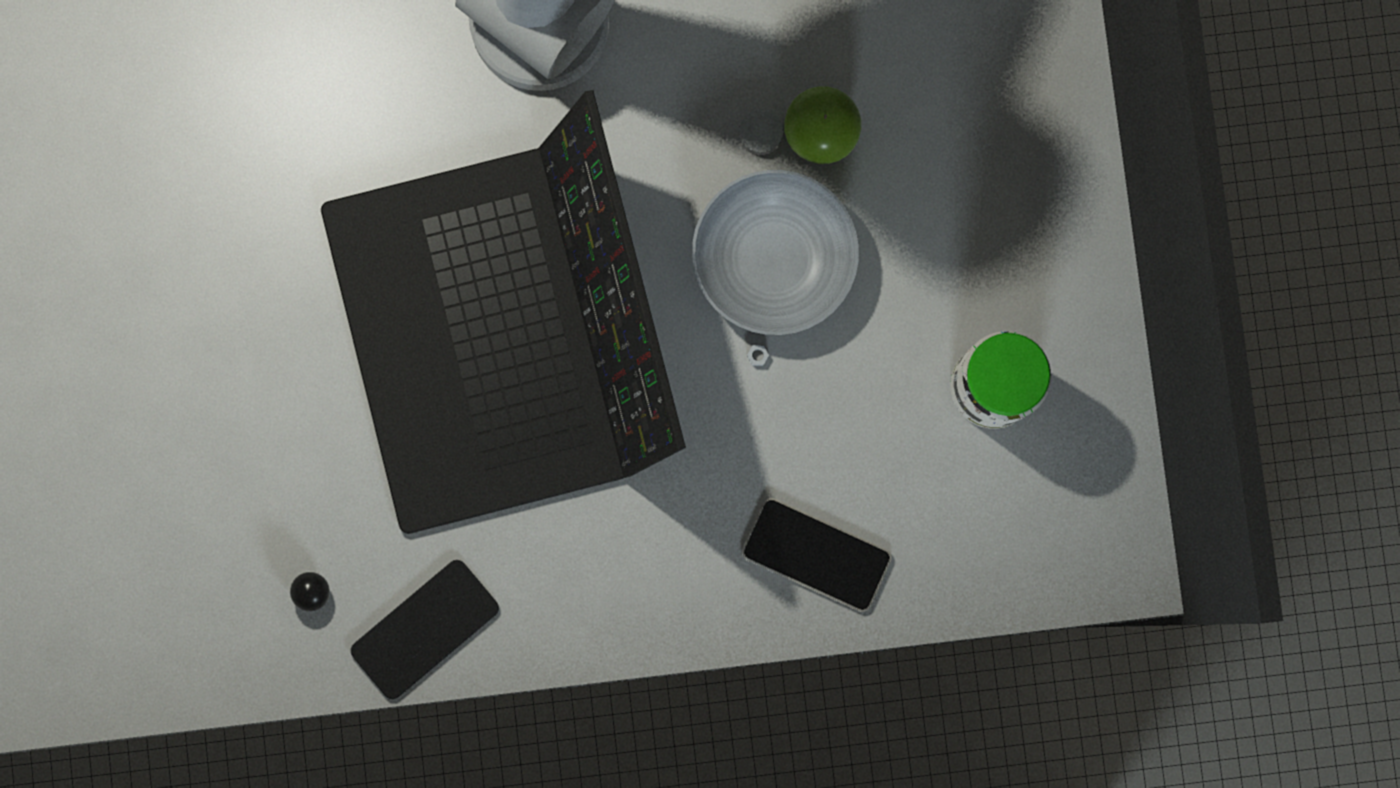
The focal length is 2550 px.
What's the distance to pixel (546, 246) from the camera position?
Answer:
about 2.60 meters
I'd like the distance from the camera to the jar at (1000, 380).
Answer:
about 2.47 meters
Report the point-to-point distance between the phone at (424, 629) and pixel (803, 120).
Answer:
about 0.64 meters
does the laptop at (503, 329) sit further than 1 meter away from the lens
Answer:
yes
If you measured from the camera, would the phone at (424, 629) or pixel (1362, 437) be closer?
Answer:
the phone at (424, 629)
